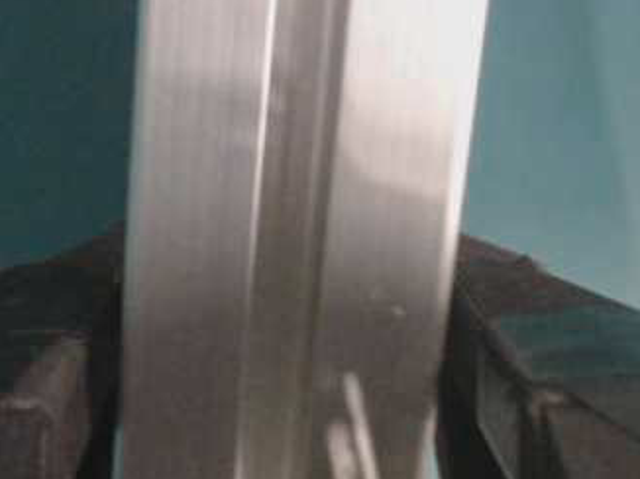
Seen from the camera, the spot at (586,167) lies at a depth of 0.165 meters.
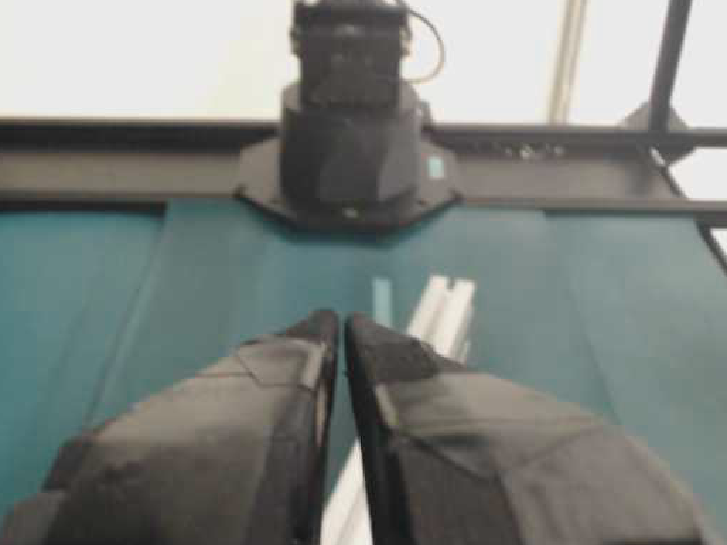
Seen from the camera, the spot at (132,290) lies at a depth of 0.613 meters.
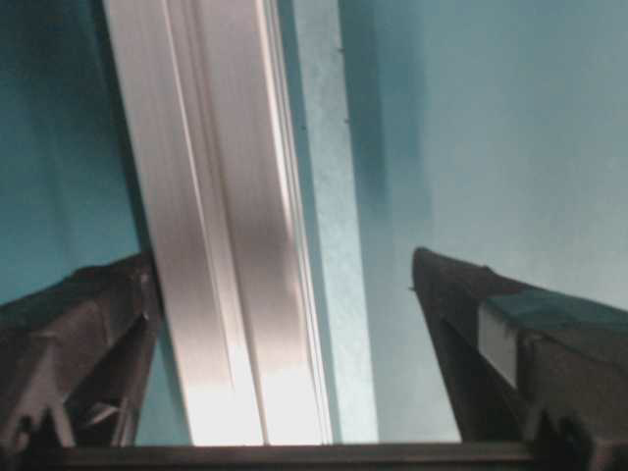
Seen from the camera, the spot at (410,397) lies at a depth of 0.199 meters.
